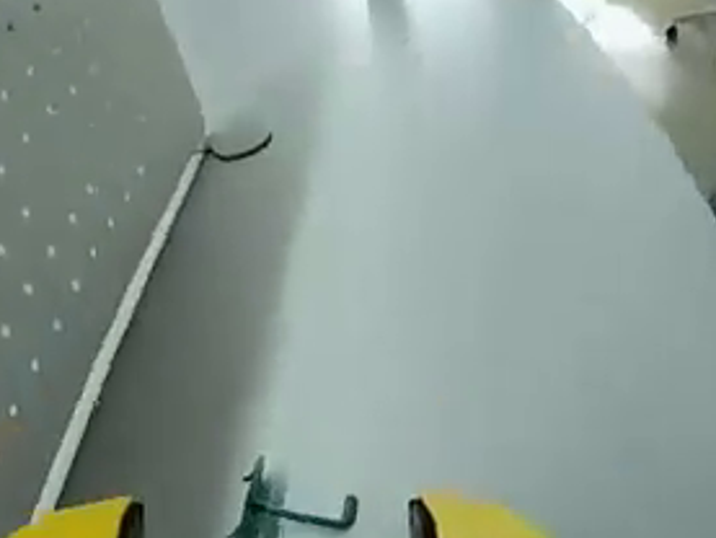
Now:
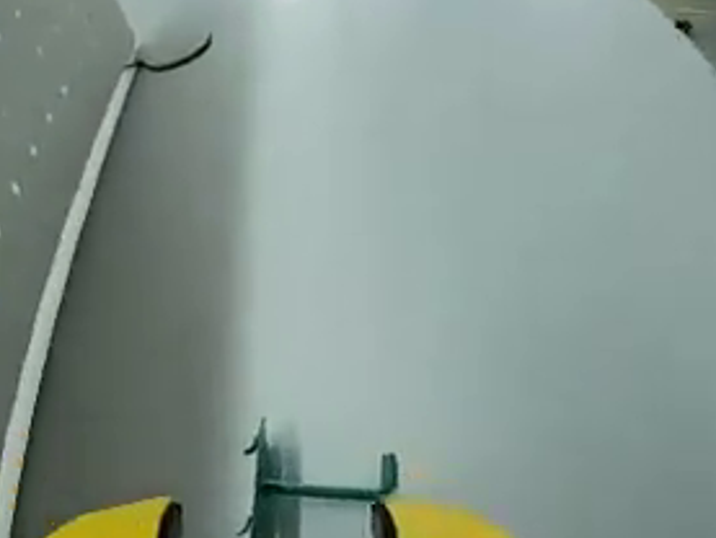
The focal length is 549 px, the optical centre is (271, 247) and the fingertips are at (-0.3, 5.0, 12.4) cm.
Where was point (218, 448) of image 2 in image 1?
[224, 476]
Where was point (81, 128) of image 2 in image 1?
[147, 208]
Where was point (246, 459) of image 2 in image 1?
[243, 484]
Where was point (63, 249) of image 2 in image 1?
[117, 323]
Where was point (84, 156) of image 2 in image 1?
[146, 237]
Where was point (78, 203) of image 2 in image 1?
[136, 281]
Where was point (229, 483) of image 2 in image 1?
[229, 503]
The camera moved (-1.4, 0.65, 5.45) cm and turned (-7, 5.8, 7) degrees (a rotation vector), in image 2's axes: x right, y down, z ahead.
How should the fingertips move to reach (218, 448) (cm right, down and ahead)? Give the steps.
In image 1: (224, 476)
Lens distortion: too large to triangulate
Depth by eye ≈ 17.5 cm
Right of the camera ≈ -1.8 cm
Down from the camera ≈ 6.8 cm
Offset = (right, down, depth) - fingertips = (-1.8, 6.8, 17.5) - (-0.3, 5.0, 12.4) = (-1.5, 1.8, 5.1) cm
Between the fingers? no
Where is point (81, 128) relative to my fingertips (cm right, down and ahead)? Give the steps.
In image 1: (147, 208)
Lens distortion: too large to triangulate
Depth by eye ≈ 28.8 cm
Right of the camera ≈ -10.6 cm
Down from the camera ≈ -6.6 cm
Offset = (right, down, depth) - fingertips = (-10.6, -6.6, 28.8) - (-0.3, 5.0, 12.4) = (-10.3, -11.6, 16.4) cm
Between the fingers? no
